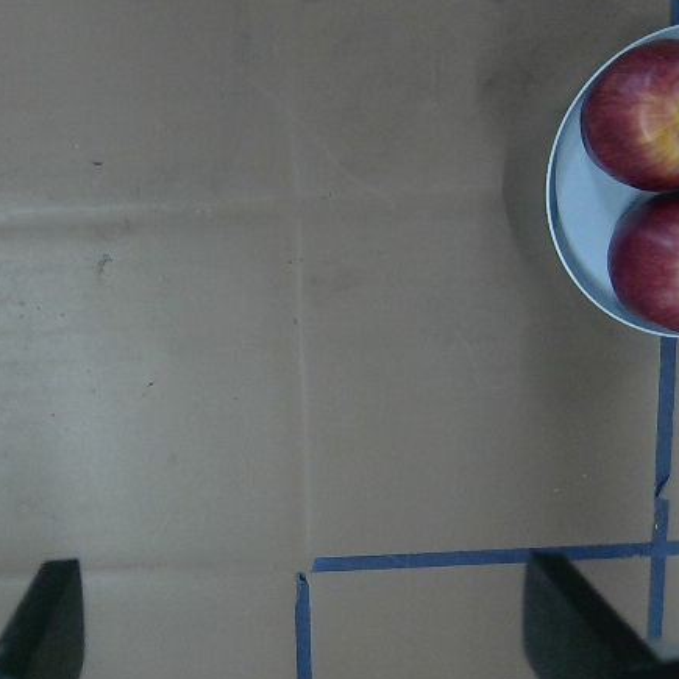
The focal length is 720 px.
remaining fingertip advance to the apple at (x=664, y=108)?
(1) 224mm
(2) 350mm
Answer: (1)
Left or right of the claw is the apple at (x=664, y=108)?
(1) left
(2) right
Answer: (2)
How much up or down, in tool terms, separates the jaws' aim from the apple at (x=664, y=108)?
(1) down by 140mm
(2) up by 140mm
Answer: (2)
